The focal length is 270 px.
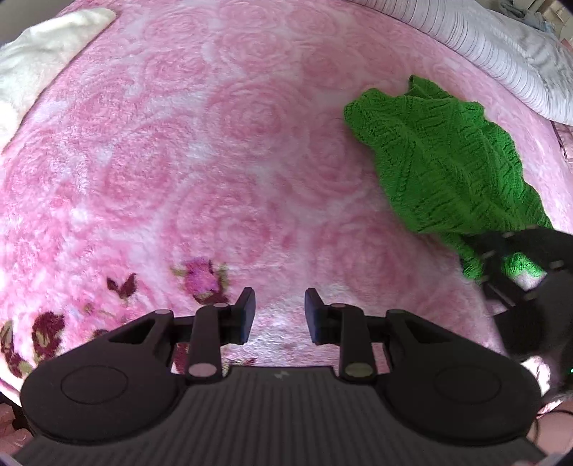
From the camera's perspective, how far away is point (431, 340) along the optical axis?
73 mm

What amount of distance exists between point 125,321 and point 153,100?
23.9 cm

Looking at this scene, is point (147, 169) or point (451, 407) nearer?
point (451, 407)

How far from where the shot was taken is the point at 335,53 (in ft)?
1.137

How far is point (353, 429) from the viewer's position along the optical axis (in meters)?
0.041

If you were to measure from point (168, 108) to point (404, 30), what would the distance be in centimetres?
52.4

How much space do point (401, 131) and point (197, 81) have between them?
0.247 meters

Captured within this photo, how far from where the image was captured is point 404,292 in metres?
0.245

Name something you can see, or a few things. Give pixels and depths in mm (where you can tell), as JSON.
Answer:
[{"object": "pink rose-patterned blanket", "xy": [214, 161], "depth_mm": 249}, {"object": "white fluffy cloth", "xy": [39, 54]}, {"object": "bright green knitted garment", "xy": [448, 161]}]

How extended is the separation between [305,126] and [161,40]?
26.3cm

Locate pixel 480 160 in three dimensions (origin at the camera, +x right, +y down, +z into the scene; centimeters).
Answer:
(26.8, -9.2, 27.8)

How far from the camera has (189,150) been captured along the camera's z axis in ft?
0.812

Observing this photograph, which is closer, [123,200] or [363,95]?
[123,200]

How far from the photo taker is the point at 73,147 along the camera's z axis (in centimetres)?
21.9

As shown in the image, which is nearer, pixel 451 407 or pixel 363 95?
pixel 451 407

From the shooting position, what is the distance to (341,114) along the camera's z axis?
1.001 feet

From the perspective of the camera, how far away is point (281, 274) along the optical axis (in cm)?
22.8

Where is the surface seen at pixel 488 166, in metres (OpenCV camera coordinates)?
(0.279, -0.084, 0.272)
